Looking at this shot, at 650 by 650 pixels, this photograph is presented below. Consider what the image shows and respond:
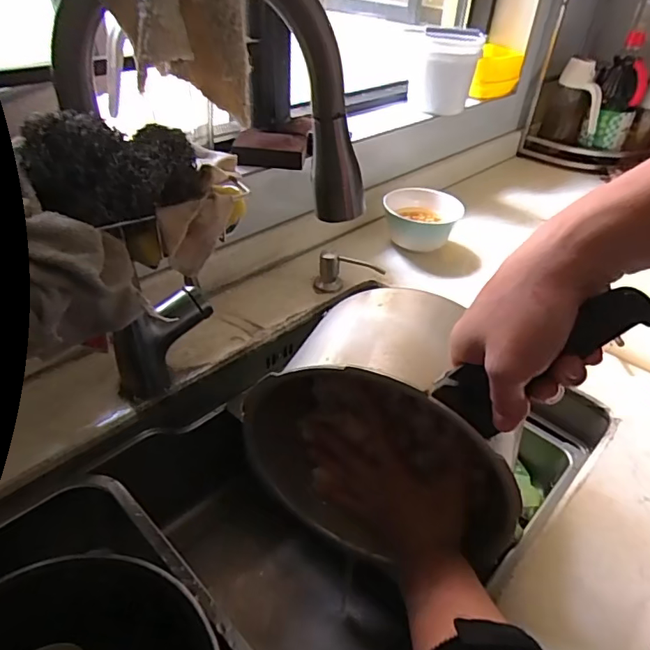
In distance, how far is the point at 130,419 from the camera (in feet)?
1.747

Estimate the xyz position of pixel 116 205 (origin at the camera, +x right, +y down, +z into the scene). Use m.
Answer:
(-0.134, -0.077, 0.324)

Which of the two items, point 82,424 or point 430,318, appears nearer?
point 430,318

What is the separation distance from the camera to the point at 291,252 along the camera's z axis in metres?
0.776

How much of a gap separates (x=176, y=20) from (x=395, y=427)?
0.387 meters

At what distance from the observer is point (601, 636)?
382mm

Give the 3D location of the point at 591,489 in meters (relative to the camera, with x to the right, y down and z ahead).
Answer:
(0.256, 0.158, 0.487)

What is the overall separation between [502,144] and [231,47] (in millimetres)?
1023

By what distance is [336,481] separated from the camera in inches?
20.55

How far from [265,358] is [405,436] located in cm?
23.9

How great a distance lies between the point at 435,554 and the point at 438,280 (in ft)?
1.480

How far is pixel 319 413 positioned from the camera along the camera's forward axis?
536mm

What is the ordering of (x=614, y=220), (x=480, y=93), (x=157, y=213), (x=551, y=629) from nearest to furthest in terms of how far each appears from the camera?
(x=614, y=220), (x=157, y=213), (x=551, y=629), (x=480, y=93)

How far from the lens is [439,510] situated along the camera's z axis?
0.439 m

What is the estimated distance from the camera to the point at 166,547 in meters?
0.460

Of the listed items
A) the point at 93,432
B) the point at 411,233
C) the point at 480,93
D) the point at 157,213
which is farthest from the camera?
the point at 480,93

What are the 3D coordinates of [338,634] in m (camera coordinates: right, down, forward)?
(0.015, 0.346, 0.565)

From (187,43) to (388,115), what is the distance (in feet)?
2.292

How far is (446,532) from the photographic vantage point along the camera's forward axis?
1.398ft

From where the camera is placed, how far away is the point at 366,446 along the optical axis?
51.6 centimetres

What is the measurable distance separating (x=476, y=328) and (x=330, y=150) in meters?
0.199

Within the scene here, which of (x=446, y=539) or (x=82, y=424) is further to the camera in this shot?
(x=82, y=424)
